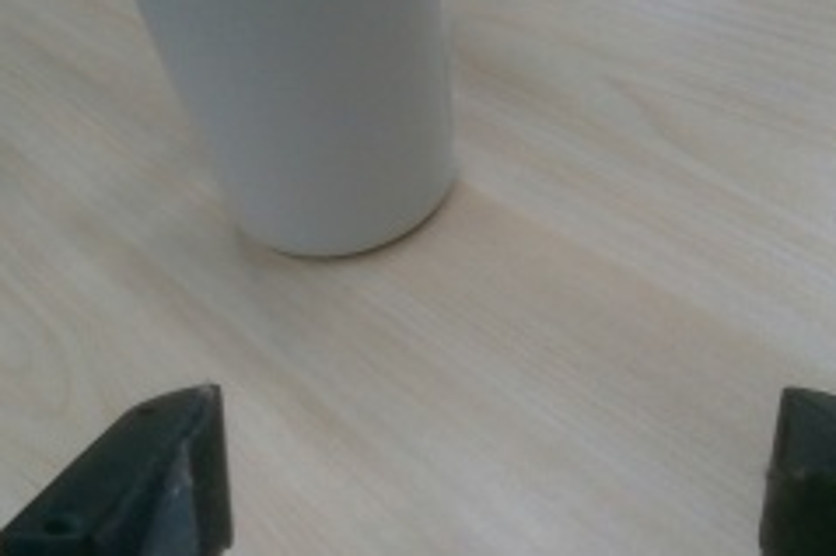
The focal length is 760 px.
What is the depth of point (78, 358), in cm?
20.6
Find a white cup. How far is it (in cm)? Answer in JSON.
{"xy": [299, 43], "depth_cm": 16.5}
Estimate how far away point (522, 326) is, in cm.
19.1
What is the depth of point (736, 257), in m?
0.195
